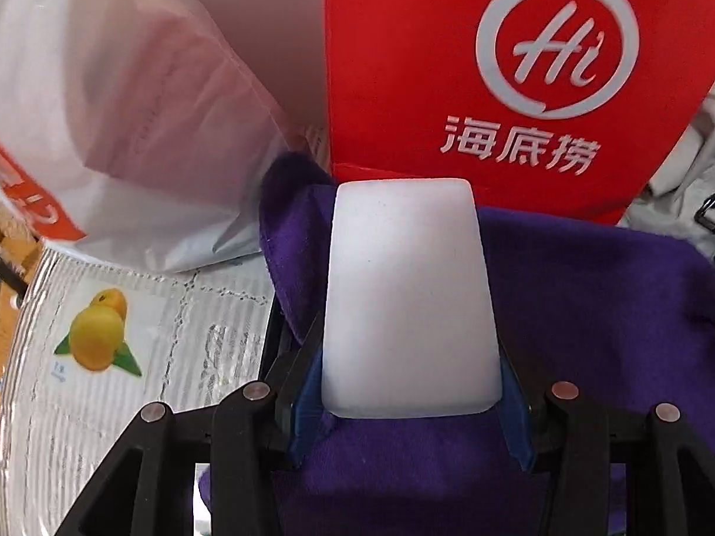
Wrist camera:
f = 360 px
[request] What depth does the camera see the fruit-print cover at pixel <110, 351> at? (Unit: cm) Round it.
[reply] Around 17 centimeters
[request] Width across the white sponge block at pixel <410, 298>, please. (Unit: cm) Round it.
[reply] Around 5 centimeters
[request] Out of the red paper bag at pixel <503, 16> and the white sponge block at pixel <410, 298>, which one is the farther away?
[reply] The red paper bag
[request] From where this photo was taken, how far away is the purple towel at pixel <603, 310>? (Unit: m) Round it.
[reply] Around 0.24 meters
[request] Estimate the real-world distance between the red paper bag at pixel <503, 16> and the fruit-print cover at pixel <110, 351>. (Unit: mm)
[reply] Around 302 millimeters
